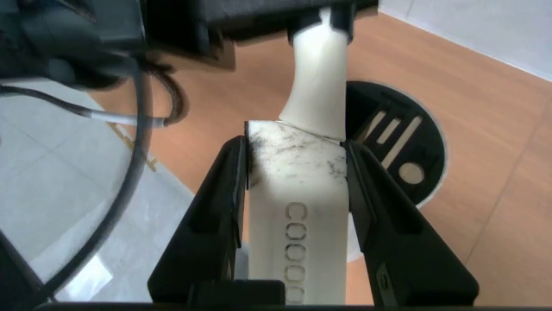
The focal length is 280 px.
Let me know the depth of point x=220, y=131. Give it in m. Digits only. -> 0.498
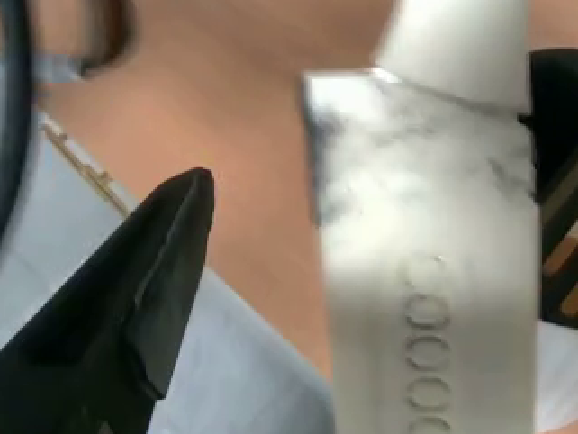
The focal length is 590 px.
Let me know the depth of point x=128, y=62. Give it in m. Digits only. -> 0.607
